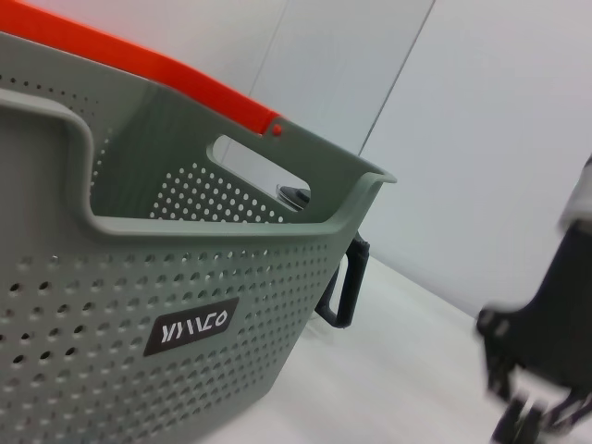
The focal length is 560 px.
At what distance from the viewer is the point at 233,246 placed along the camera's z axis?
25.9cm

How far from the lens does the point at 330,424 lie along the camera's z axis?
0.44m

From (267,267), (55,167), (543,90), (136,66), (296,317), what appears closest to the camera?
(55,167)

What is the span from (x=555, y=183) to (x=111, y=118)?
0.65 metres

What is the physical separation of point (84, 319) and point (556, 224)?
0.79 meters

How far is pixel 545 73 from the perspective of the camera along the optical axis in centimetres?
83.4

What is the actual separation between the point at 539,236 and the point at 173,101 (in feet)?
2.01

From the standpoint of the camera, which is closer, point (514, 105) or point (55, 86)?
point (55, 86)

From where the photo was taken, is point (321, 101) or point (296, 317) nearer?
point (296, 317)

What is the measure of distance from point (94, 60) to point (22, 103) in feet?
1.06

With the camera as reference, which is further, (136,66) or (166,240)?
(136,66)

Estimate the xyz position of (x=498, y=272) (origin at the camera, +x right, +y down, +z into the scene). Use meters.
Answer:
(0.326, 0.074, 0.890)

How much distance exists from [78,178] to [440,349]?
0.60m

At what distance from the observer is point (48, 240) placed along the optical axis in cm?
18.2

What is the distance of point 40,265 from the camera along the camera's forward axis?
0.608 feet

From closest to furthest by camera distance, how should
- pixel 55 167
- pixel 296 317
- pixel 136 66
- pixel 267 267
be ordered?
pixel 55 167, pixel 267 267, pixel 296 317, pixel 136 66

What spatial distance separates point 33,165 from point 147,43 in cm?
38.1

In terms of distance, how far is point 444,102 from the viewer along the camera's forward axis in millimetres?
905

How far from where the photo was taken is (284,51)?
0.70m

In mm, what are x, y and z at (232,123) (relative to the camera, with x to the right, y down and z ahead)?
(-49, -87, 481)

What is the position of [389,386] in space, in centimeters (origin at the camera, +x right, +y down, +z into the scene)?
(9.5, 15.3, 53.8)

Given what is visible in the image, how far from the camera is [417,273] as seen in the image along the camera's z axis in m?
0.95

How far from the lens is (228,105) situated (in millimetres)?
483
